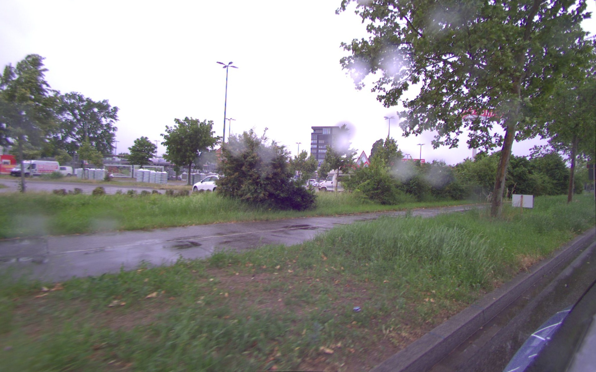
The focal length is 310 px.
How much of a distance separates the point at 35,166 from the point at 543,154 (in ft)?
204

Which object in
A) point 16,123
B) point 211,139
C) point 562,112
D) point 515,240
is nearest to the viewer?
point 515,240

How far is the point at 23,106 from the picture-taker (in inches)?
506

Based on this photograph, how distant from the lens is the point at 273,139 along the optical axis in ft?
47.4

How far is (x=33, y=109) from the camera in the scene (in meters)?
14.6

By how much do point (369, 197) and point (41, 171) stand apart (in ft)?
151

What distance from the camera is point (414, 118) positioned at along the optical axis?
11165mm

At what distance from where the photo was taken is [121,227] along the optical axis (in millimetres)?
8209

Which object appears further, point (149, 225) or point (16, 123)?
point (16, 123)

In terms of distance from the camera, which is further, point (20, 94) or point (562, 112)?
point (562, 112)

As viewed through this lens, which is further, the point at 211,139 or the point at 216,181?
the point at 211,139

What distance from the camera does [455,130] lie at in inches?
527

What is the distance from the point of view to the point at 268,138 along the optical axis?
47.4 ft

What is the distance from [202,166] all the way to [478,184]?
25.7 meters

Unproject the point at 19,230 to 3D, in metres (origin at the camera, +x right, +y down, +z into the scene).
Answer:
(-6.28, 1.06, 7.06)

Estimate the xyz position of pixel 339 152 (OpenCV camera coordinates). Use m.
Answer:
(4.04, -2.54, 27.33)

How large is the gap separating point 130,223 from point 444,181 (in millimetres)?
21346

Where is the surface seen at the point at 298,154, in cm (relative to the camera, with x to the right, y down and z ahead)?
(67, -410, 4685)

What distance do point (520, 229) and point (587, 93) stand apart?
18544 millimetres

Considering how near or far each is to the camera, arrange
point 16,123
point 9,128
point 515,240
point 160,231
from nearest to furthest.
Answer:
point 515,240
point 160,231
point 9,128
point 16,123

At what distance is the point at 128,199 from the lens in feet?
40.0

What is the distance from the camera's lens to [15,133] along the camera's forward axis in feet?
42.6

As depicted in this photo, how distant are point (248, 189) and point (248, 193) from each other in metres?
0.37
